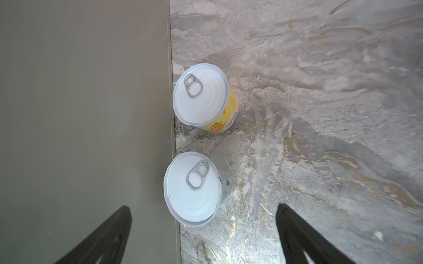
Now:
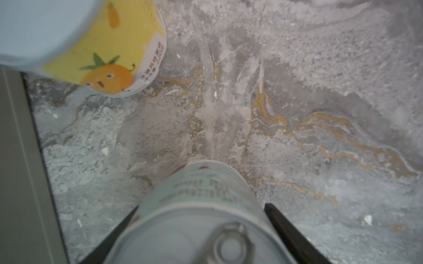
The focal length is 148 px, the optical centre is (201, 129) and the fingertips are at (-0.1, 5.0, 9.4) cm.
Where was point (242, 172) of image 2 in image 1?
[277, 181]
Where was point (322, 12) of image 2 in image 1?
[331, 94]
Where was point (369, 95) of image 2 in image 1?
[370, 144]
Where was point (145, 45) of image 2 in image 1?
[230, 115]
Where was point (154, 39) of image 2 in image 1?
[233, 111]
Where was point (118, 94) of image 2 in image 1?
[214, 132]
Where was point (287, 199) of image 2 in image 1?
[308, 205]
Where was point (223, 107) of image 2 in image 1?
[266, 143]
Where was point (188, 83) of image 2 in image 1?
[248, 129]
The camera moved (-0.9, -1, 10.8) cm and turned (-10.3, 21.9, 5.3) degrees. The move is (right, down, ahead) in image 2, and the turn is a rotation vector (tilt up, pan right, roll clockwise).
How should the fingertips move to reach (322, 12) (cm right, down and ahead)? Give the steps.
Same point in image 1: (331, 94)
Lens distortion: small
Without the rotation = (331, 94) rotated by (10.3, -21.9, -5.3) degrees = (253, 67)
Disparity in x = 253 - 322 = -69 px
Pixels from centre = 253 - 201 = 52 px
Depth = (focal length * move right - pixels from centre * move ahead) / disparity = (148 * (-0.9) - 52 * 10.8) / (-69) = (-133.2 - 561.6) / (-69) = -694.8 / (-69) = 10.1 cm
Right of the camera ~ 8.4 cm
Down from the camera ~ -7.5 cm
From the fingertips = (right, down, depth) - fingertips = (8.4, -7.5, 10.1) - (-0.1, 5.0, 9.4) = (8.5, -12.5, 0.7) cm
If I closed now, would that point be between the fingertips? no
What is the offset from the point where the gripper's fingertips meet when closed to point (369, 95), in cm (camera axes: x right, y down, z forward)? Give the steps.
Same point in image 1: (370, 144)
Lens distortion: small
Without the rotation = (370, 144) rotated by (10.3, -21.9, -5.3) degrees = (276, 107)
Disparity in x = 276 - 369 = -93 px
Pixels from centre = 276 - 201 = 75 px
Depth = (focal length * move right - pixels from centre * move ahead) / disparity = (148 * (-0.9) - 75 * 10.8) / (-93) = (-133.2 - 810) / (-93) = -943.2 / (-93) = 10.1 cm
Right of the camera = (x - centre x) * depth / focal length = (369 - 201) * 10.1 / 148 = 11.5 cm
Down from the camera = (y - centre y) * depth / focal length = (95 - 129) * 10.1 / 148 = -2.3 cm
From the fingertips = (right, down, depth) - fingertips = (11.5, -2.3, 10.1) - (-0.1, 5.0, 9.4) = (11.6, -7.3, 0.7) cm
If I closed now, would that point be between the fingertips? no
